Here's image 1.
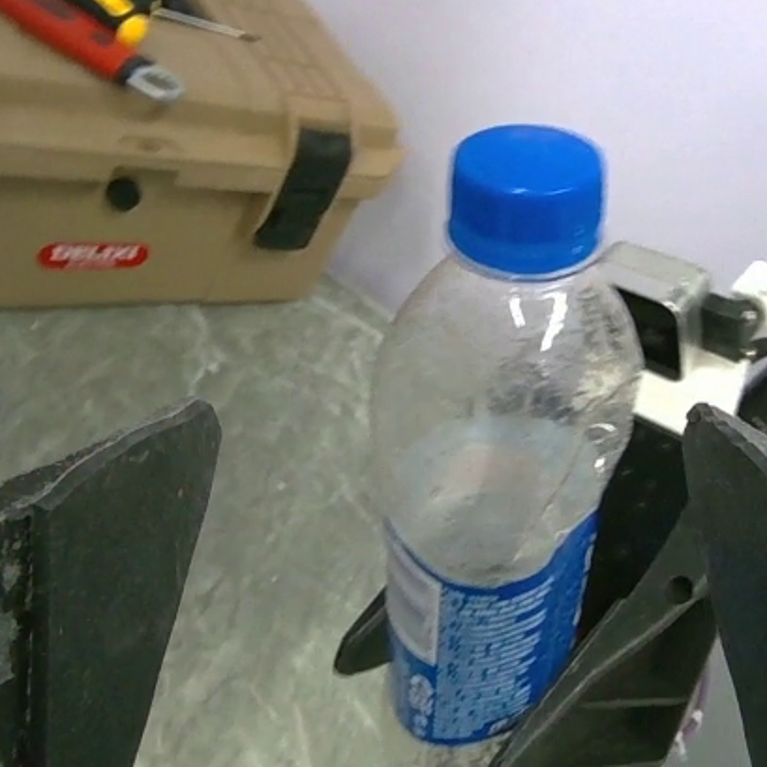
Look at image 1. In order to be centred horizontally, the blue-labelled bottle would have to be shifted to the left.
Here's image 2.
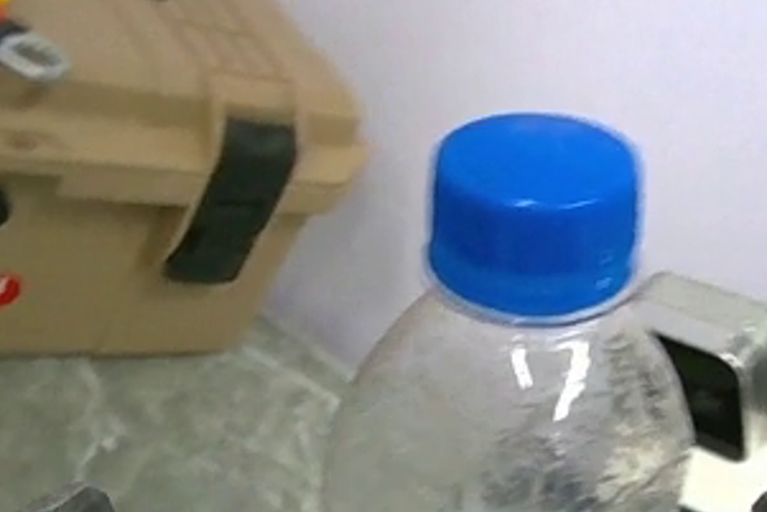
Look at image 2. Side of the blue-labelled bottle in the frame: right.
